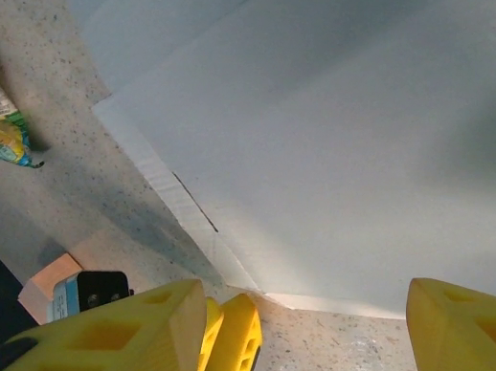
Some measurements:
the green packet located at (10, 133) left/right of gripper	left
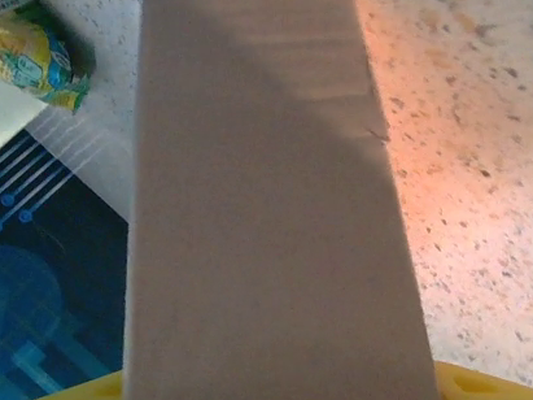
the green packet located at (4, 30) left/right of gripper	left
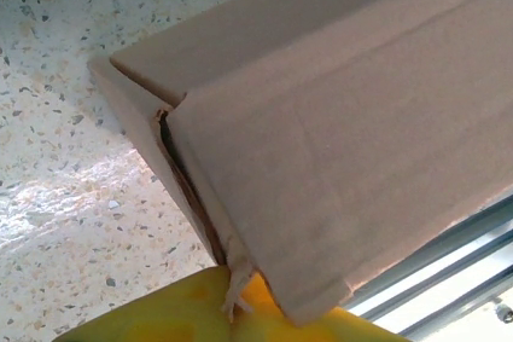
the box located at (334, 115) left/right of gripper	right
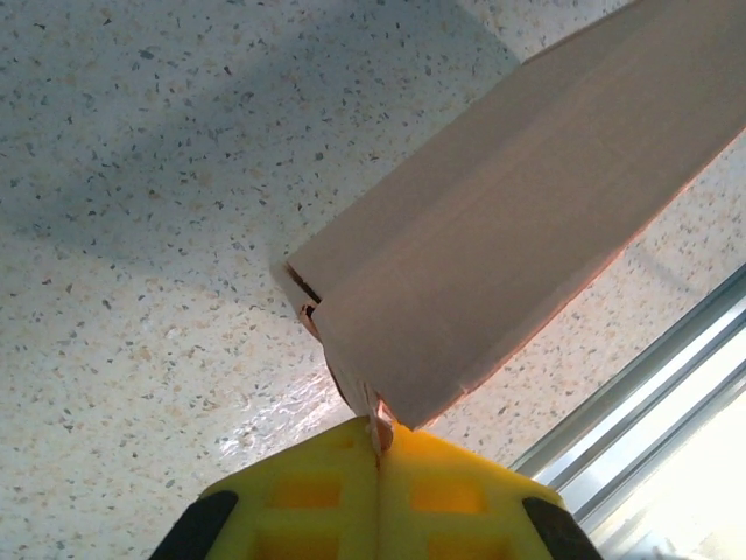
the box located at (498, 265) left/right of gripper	right
